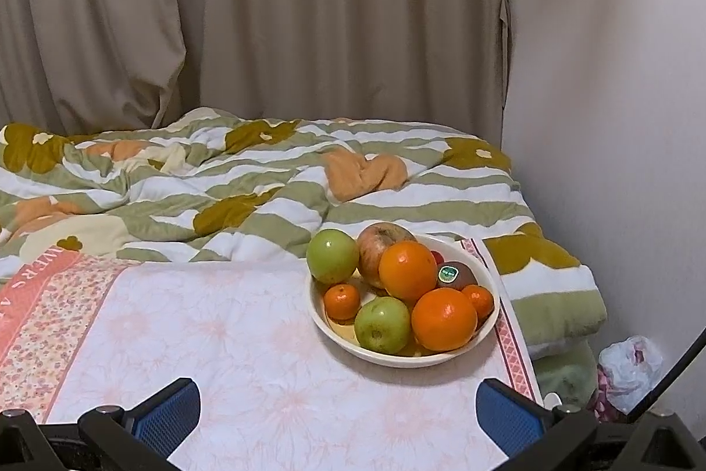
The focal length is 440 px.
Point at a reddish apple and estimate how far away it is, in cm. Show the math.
Position in the image: (378, 245)
Edges: (362, 275), (395, 224)
Apparent span = √((395 - 362)² + (275 - 224)²) = 61 px
Real span ≈ 6.7 cm
Depth = focal length × real span / apparent span = 440 × 6.7 / 61 = 48.3 cm
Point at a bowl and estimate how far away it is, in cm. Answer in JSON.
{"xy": [451, 356], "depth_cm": 37.0}
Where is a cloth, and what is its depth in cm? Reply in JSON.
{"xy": [271, 364], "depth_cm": 41.0}
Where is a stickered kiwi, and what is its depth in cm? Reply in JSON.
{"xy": [457, 274], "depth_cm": 43.3}
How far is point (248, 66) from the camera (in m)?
1.414
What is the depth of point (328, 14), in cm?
127.1
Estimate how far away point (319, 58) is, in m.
1.391
